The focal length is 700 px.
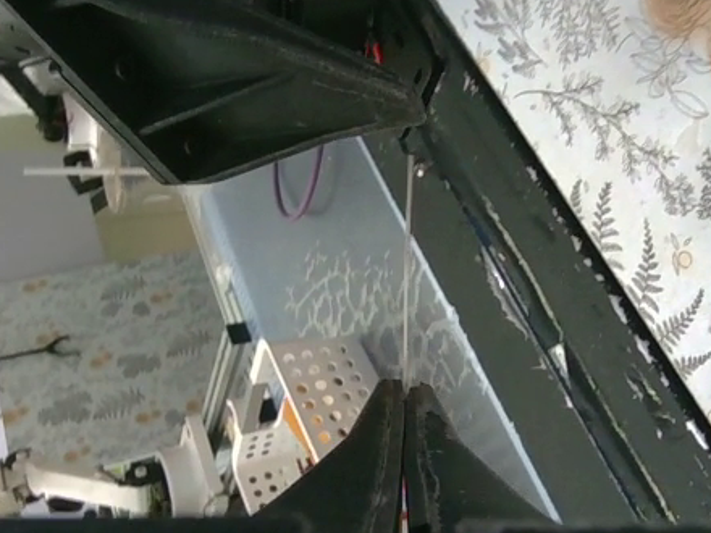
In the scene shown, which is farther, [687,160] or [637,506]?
[637,506]

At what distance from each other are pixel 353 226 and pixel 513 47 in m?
0.231

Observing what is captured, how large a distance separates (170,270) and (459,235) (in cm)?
212.7

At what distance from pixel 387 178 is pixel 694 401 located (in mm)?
283

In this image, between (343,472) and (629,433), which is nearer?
(343,472)

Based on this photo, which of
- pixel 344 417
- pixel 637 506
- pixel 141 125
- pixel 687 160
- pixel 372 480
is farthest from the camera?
pixel 344 417

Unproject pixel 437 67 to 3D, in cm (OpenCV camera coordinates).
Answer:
(5.3, -12.6, 44.7)

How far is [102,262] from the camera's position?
7.788ft

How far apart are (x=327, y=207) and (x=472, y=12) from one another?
9.77 inches

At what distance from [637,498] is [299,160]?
1.404ft

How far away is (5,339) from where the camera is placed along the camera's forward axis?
2.172 metres

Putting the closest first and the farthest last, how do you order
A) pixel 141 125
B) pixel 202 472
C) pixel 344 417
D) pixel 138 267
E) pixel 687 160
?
pixel 141 125
pixel 687 160
pixel 344 417
pixel 202 472
pixel 138 267

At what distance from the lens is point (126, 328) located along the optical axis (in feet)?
7.525

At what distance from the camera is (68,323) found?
2252 mm

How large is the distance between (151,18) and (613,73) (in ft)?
0.775

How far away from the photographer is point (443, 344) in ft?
1.583

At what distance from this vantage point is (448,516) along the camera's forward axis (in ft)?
0.236

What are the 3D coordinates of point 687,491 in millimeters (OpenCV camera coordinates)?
(159, 108, 316)

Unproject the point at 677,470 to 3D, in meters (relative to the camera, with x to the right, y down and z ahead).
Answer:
(0.155, 0.098, 0.320)

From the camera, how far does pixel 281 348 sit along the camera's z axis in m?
0.562

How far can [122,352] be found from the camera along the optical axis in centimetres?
224.2

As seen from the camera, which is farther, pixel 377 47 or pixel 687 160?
pixel 377 47

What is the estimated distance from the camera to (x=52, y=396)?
83.24 inches
